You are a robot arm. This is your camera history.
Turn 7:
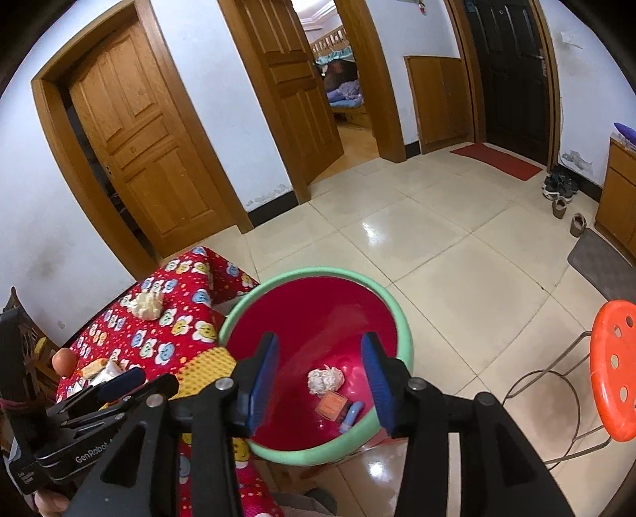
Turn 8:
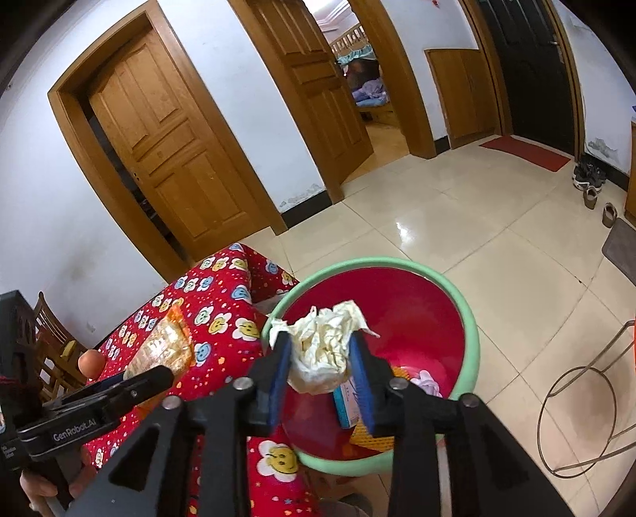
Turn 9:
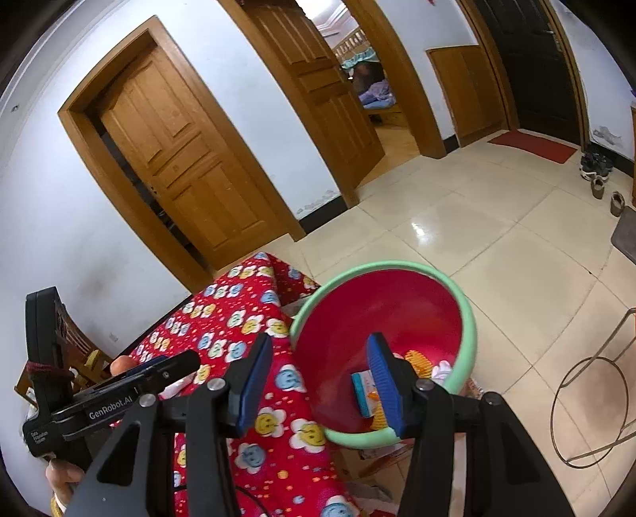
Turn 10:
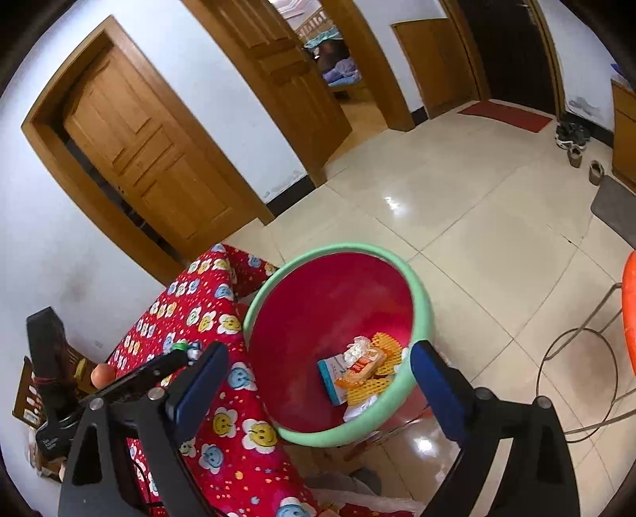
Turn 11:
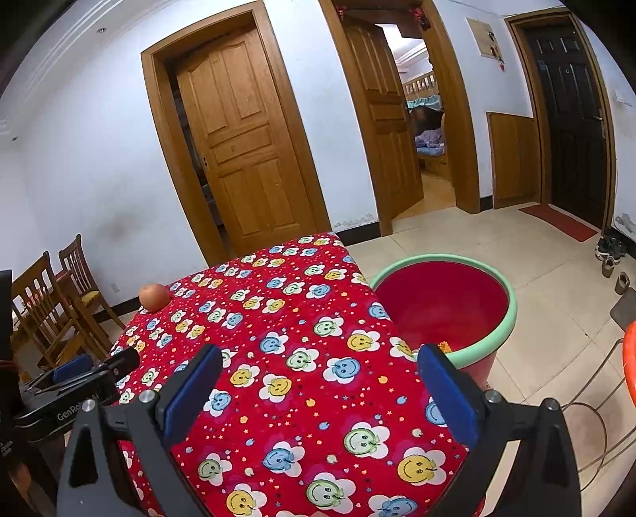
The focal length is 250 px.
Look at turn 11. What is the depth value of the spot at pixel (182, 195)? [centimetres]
Around 146.8cm.
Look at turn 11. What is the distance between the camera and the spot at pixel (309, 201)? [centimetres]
Around 175.3cm.
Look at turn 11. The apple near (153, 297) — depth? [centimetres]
Around 46.7cm.
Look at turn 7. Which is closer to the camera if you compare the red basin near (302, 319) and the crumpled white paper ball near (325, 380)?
The red basin.
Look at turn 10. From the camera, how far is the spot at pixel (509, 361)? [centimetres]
Around 50.5cm.
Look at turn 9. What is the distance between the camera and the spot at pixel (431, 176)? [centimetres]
Around 148.5cm.
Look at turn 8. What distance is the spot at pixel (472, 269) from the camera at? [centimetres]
Around 82.6cm.
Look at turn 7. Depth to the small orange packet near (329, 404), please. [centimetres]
Around 38.2cm.
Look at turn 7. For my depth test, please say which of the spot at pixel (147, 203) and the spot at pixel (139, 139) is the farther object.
The spot at pixel (147, 203).
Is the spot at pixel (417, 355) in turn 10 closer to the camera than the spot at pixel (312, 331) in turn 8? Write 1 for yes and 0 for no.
1
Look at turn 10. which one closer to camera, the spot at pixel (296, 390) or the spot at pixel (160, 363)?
The spot at pixel (160, 363).
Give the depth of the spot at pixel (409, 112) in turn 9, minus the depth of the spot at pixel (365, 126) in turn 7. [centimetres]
-120.2cm.
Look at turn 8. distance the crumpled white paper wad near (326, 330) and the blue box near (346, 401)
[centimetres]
Around 29.8cm.
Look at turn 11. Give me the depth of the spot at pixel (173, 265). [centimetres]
Around 172.8cm.
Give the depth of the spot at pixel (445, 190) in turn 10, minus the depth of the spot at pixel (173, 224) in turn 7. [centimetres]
-59.5cm.
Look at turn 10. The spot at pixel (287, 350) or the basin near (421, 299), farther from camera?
The spot at pixel (287, 350).
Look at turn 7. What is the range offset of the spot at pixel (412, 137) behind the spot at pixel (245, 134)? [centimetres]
Around 42.7cm.
